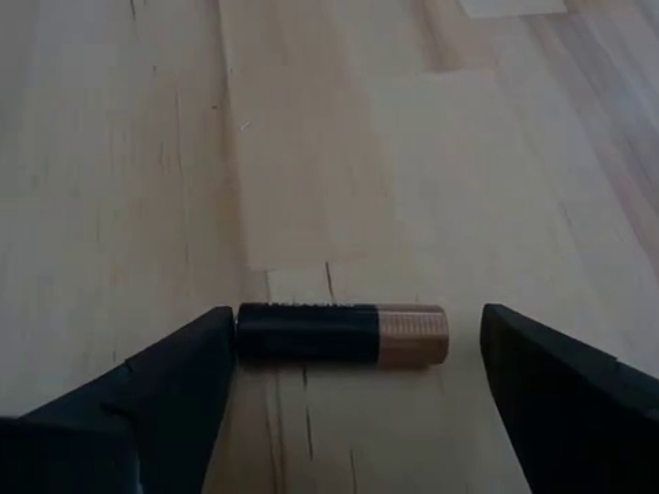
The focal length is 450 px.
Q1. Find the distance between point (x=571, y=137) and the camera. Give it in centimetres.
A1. 14.9 cm

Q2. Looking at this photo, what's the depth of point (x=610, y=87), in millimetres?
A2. 161 mm

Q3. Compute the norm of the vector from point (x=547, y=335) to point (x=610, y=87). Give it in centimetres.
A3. 11.9 cm

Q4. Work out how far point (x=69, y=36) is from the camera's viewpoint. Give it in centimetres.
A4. 15.1 cm

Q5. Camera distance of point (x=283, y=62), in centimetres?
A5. 15.4 cm

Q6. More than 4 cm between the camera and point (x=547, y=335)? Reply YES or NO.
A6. YES

